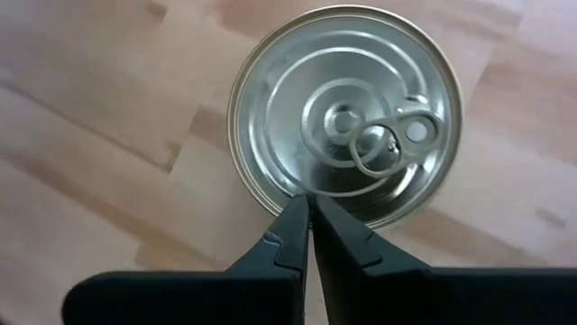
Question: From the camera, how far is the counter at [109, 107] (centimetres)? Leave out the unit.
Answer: 17.9

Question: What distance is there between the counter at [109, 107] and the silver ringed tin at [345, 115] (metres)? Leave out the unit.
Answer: 0.143

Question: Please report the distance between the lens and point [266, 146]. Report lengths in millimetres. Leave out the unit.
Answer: 135

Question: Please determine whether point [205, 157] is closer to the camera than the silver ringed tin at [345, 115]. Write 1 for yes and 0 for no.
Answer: 0

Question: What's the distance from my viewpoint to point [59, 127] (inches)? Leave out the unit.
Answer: 7.3

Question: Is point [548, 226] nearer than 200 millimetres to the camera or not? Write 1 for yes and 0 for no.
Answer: 1

